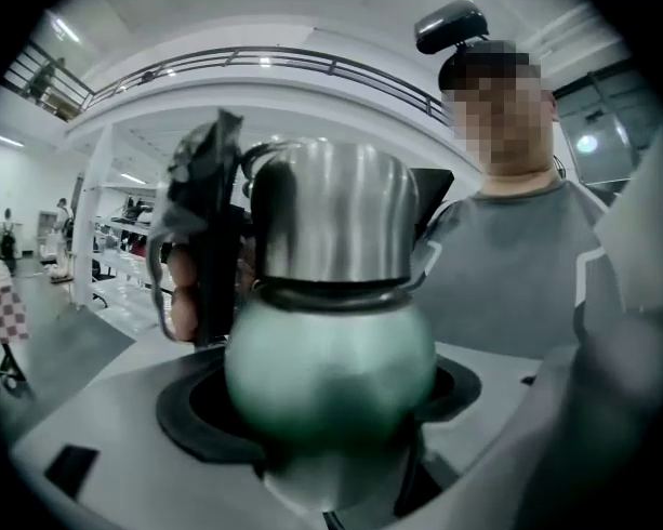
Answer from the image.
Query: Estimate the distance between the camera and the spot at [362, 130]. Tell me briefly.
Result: The camera is 122 centimetres from the spot at [362, 130].
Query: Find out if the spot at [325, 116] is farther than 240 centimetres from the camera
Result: No
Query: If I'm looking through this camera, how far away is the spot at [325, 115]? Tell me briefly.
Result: Approximately 112 centimetres.
